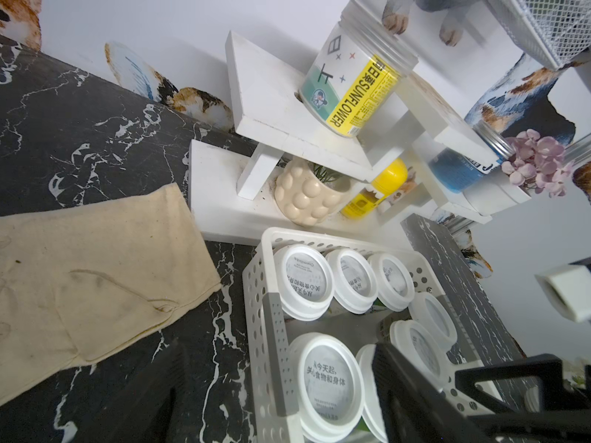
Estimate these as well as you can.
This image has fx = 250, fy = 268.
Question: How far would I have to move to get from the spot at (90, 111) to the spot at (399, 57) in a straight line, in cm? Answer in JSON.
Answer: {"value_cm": 35.8}

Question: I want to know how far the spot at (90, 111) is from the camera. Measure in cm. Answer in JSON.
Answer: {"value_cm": 29.7}

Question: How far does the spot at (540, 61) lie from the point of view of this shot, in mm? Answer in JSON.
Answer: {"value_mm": 342}

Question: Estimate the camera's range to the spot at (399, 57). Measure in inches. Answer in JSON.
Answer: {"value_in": 8.6}

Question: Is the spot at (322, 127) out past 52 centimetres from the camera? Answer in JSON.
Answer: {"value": false}

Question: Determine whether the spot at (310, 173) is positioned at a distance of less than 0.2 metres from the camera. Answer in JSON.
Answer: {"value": false}

